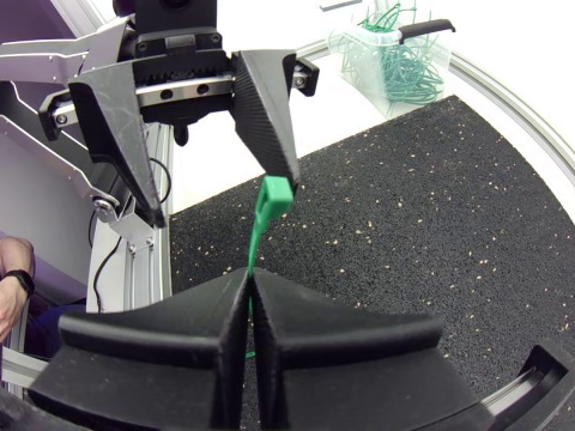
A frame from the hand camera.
- Does the point at [237, 37] or the point at [138, 147] sit farther from the camera?
= point at [237, 37]
- Does the point at [244, 12] or the point at [289, 247] sit farther from the camera?
= point at [244, 12]
- Does the point at [383, 267] or the point at [194, 172] sit farther from the camera?
= point at [194, 172]
